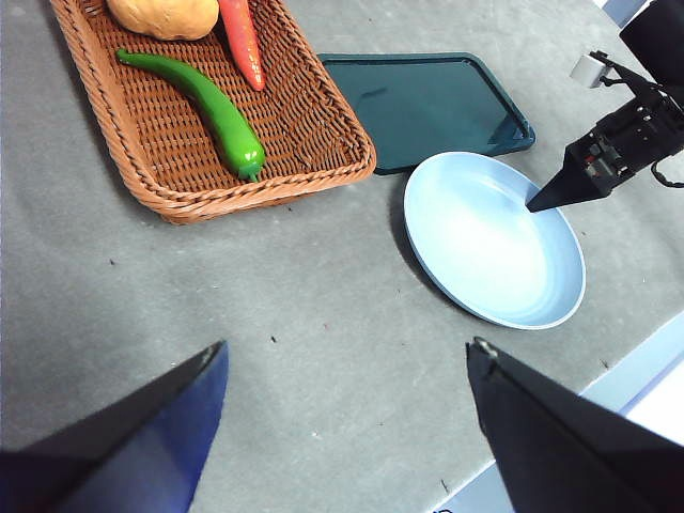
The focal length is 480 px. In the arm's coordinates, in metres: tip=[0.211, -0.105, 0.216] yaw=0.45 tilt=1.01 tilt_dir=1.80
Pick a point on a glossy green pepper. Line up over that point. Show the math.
Glossy green pepper: pixel (204, 107)
Going straight down, the gripper lands at: (238, 492)
Offset right in the image ≈ -0.068 m
Offset up in the image ≈ 0.274 m
Image right, in the arm's axes = (cos(yaw), sin(yaw)) = (cos(0.45), sin(0.45)) = (0.900, 0.435)
Image up, in the arm's axes = (-sin(yaw), cos(yaw)) = (-0.435, 0.900)
Move = offset right × image right + offset up × image up = -0.068 × (0.900, 0.435) + 0.274 × (-0.435, 0.900) = (-0.180, 0.217) m
Target = tip + move = (0.211, -0.105) + (-0.180, 0.217) = (0.031, 0.112) m
Length of the move = √((-0.180)² + 0.217²) = 0.282 m
Lined up before the move (within 0.02 m)? 0.282 ≥ 0.02, so no
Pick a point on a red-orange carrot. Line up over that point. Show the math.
Red-orange carrot: pixel (245, 44)
Going straight down, the gripper lands at: (238, 492)
Offset right in the image ≈ -0.046 m
Offset up in the image ≈ 0.364 m
Image right, in the arm's axes = (cos(yaw), sin(yaw)) = (cos(0.45), sin(0.45)) = (0.900, 0.435)
Image up, in the arm's axes = (-sin(yaw), cos(yaw)) = (-0.435, 0.900)
Move = offset right × image right + offset up × image up = -0.046 × (0.900, 0.435) + 0.364 × (-0.435, 0.900) = (-0.200, 0.308) m
Target = tip + move = (0.211, -0.105) + (-0.200, 0.308) = (0.011, 0.203) m
Length of the move = √((-0.200)² + 0.308²) = 0.367 m
Lined up before the move (within 0.02 m)? 0.367 ≥ 0.02, so no
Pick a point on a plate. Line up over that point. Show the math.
Plate: pixel (493, 247)
Going straight down, the gripper lands at: (238, 492)
Offset right in the image ≈ 0.223 m
Offset up in the image ≈ 0.232 m
Image right, in the arm's axes = (cos(yaw), sin(yaw)) = (cos(0.45), sin(0.45)) = (0.900, 0.435)
Image up, in the arm's axes = (-sin(yaw), cos(yaw)) = (-0.435, 0.900)
Move = offset right × image right + offset up × image up = 0.223 × (0.900, 0.435) + 0.232 × (-0.435, 0.900) = (0.100, 0.306) m
Target = tip + move = (0.211, -0.105) + (0.100, 0.306) = (0.311, 0.201) m
Length of the move = √(0.100² + 0.306²) = 0.322 m
Lined up before the move (within 0.02 m)? 0.322 ≥ 0.02, so no
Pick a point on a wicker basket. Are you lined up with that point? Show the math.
Wicker basket: pixel (267, 182)
Going straight down, the gripper lands at: (238, 492)
Offset right in the image ≈ -0.013 m (measured in the arm's xy plane; from this camera angle, the point appears right of the landing spot)
Offset up in the image ≈ 0.182 m
Image right, in the arm's axes = (cos(yaw), sin(yaw)) = (cos(0.45), sin(0.45)) = (0.900, 0.435)
Image up, in the arm's axes = (-sin(yaw), cos(yaw)) = (-0.435, 0.900)
Move = offset right × image right + offset up × image up = -0.013 × (0.900, 0.435) + 0.182 × (-0.435, 0.900) = (-0.091, 0.158) m
Target = tip + move = (0.211, -0.105) + (-0.091, 0.158) = (0.120, 0.053) m
Length of the move = √((-0.091)² + 0.158²) = 0.182 m
Lined up (within 0.02 m)? 0.182 ≥ 0.02, so no
